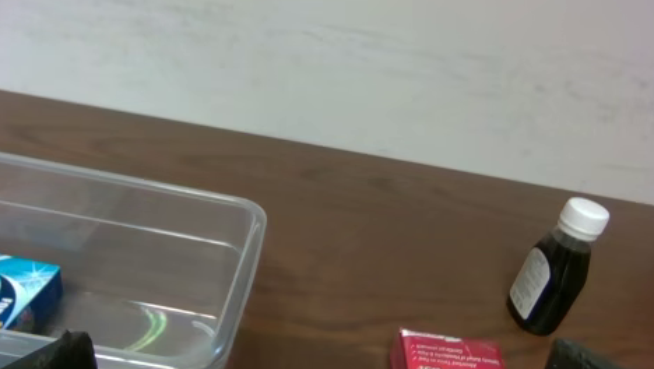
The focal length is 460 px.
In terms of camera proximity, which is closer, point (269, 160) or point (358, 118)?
point (269, 160)

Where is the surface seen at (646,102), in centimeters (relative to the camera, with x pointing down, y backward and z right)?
(-10.4, -58.5, 40.6)

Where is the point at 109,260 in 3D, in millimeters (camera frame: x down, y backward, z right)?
(51, -300, -147)

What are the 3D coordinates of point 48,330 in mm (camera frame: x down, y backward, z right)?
(93, -279, -177)

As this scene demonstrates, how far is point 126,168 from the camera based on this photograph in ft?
1.559

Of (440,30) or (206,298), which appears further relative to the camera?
(440,30)

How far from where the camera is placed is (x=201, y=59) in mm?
566

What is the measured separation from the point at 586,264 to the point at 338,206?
0.238 meters

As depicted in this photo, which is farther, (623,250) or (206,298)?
(623,250)

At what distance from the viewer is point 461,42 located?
0.554 metres

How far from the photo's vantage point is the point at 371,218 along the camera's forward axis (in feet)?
1.567

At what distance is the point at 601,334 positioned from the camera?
38.2 cm

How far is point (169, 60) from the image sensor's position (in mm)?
566

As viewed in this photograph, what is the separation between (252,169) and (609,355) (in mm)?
387

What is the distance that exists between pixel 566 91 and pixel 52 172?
0.571 m

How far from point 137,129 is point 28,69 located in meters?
0.166

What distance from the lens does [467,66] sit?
0.567 m

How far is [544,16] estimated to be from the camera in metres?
0.539

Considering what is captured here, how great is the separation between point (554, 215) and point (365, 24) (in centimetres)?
32.9

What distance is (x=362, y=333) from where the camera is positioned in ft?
1.087

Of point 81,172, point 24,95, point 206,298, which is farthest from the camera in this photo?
point 24,95

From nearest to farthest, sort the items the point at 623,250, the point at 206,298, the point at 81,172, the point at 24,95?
the point at 81,172, the point at 206,298, the point at 623,250, the point at 24,95

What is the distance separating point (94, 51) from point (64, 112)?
0.279 ft
